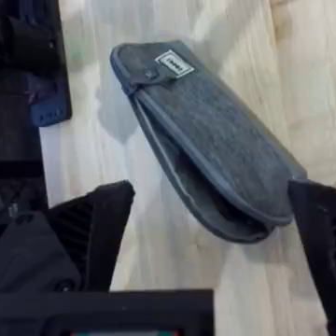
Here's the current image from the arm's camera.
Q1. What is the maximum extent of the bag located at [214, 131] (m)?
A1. 0.219 m, roughly.

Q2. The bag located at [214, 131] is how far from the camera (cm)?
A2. 28.0 cm.

